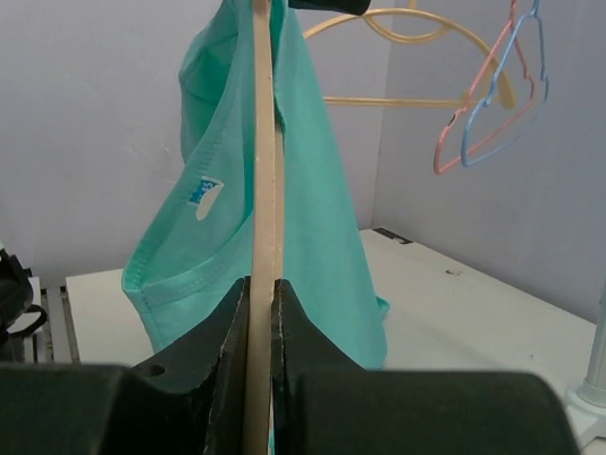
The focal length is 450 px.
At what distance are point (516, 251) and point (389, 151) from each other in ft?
1.189

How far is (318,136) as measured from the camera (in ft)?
0.662

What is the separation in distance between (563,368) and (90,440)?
0.664 meters

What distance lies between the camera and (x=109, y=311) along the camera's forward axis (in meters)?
0.645

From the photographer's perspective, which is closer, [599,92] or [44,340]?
[44,340]

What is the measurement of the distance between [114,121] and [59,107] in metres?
0.085

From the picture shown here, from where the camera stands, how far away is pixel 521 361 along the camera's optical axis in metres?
0.582

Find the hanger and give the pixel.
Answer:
(263, 167)

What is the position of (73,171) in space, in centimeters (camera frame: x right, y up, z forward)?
(-38.9, 9.4, 73.4)

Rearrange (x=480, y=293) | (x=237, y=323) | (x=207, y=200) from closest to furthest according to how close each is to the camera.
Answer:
(x=237, y=323) < (x=207, y=200) < (x=480, y=293)

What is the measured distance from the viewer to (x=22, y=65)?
0.654 meters

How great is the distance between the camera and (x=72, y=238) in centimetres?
76.4

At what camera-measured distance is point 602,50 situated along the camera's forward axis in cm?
65.2

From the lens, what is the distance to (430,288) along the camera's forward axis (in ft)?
2.545

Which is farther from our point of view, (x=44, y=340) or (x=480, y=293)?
(x=480, y=293)

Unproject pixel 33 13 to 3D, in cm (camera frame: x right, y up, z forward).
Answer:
(-40.0, 31.8, 64.3)

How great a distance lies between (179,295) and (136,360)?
0.391m

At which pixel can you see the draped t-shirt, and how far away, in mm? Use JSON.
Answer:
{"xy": [321, 201], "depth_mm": 203}

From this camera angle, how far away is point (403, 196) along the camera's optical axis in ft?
3.341
